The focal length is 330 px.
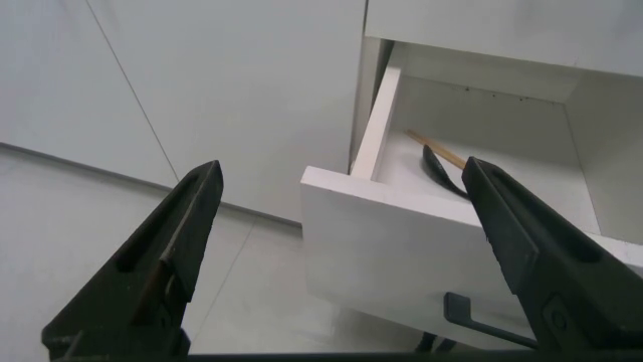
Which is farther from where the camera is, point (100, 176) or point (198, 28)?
point (100, 176)

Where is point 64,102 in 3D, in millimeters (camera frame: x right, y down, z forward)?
(-524, -168, 658)

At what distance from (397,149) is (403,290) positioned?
26.8cm

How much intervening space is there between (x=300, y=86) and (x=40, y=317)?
84.4 centimetres

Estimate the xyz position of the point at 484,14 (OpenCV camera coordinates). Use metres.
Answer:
(0.168, -0.174, 0.331)

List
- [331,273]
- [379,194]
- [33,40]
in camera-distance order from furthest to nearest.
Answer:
[33,40] > [331,273] > [379,194]

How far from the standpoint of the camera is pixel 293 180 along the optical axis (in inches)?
24.99

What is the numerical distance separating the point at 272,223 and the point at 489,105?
1.968 feet

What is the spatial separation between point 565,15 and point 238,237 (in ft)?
2.60

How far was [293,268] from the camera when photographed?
2.712ft

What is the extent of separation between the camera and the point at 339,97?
0.46m

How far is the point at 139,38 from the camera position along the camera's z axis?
478 mm

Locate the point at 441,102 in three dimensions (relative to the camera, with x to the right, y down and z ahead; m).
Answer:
(0.220, -0.150, 0.594)

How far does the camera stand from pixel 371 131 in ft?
1.08

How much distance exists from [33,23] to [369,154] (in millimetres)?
596

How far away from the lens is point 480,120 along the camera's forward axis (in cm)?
56.2

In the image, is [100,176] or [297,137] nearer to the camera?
[297,137]

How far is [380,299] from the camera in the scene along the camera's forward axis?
340 millimetres

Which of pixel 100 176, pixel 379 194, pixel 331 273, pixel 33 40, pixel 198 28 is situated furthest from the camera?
pixel 100 176

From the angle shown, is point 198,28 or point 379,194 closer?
point 379,194

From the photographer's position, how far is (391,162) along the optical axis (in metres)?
0.50

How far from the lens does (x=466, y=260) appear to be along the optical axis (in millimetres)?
239

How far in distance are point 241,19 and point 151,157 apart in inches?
17.54
